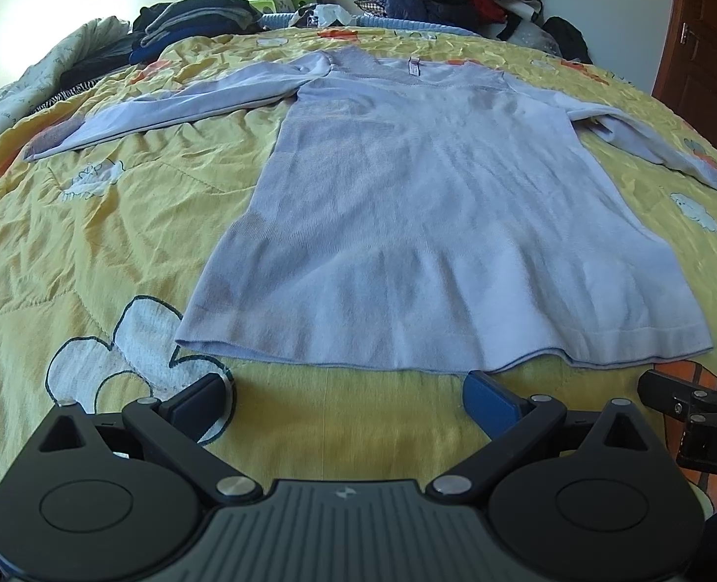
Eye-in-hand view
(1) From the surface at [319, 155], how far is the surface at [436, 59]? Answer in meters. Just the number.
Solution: 0.407
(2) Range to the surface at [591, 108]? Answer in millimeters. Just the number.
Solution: 328
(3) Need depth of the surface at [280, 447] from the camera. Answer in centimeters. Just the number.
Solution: 13.3
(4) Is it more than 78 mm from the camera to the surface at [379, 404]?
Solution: Yep
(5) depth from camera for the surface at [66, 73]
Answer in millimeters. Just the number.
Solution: 631
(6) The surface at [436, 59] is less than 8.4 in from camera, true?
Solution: Nope
